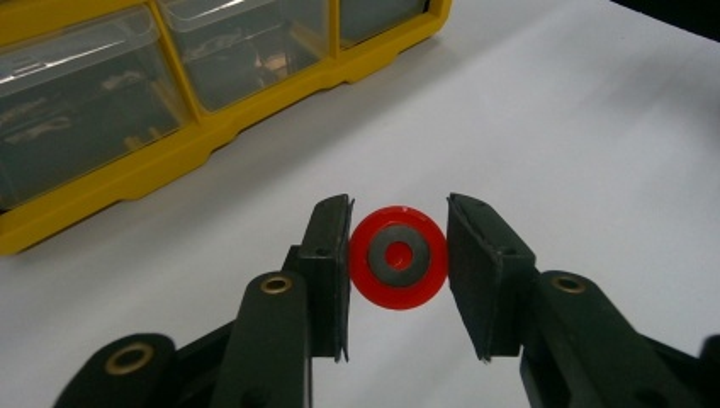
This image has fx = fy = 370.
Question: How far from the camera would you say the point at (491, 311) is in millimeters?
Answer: The point at (491, 311) lies at roughly 75 millimeters from the camera.

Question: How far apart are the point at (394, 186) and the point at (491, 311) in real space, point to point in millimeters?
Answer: The distance from the point at (394, 186) to the point at (491, 311) is 188 millimeters.

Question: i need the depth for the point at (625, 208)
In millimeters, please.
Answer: Looking through the camera, the point at (625, 208) is about 258 millimeters away.

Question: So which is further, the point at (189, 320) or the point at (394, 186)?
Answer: Of the point at (189, 320) and the point at (394, 186), the more remote from the camera is the point at (394, 186).

